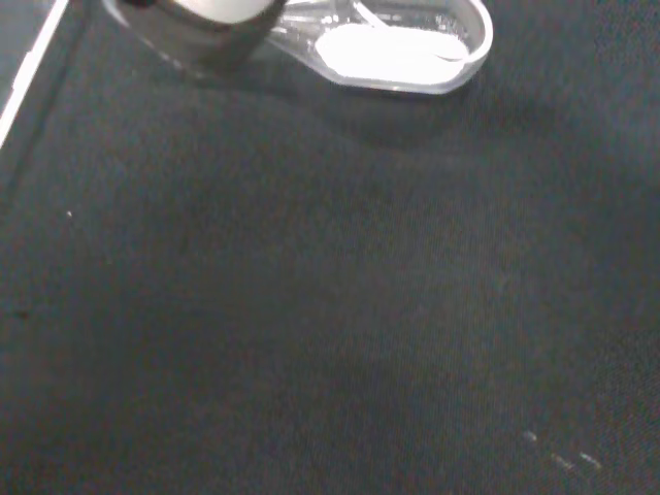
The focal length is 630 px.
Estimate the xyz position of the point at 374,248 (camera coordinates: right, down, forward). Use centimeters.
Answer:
(1.2, 0.0, 18.6)

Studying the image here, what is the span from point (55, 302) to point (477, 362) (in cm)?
12.1

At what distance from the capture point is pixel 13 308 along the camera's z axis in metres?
0.183

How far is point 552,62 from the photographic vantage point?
21.2 cm

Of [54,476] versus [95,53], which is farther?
[95,53]

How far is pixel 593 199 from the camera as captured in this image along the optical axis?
0.621 ft

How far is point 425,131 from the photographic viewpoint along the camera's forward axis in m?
0.202

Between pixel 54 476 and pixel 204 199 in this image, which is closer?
pixel 54 476

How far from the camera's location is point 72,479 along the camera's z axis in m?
0.162

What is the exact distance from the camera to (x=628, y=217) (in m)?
0.186

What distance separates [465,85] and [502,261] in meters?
0.064

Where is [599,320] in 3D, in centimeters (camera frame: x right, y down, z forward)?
(7.3, 2.0, 17.4)

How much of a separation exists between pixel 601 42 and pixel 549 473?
143 mm

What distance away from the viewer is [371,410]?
16.5 cm

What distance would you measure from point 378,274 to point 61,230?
0.097 metres

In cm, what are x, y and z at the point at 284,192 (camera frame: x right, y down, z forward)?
(-1.5, -1.7, 19.5)

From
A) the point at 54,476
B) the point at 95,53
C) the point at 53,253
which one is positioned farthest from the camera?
the point at 95,53

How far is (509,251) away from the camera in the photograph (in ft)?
0.601

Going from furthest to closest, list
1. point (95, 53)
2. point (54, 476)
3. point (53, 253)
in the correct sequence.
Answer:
point (95, 53), point (53, 253), point (54, 476)

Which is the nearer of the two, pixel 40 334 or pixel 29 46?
pixel 40 334

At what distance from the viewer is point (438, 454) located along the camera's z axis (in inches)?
6.31

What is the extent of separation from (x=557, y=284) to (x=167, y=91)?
0.457ft
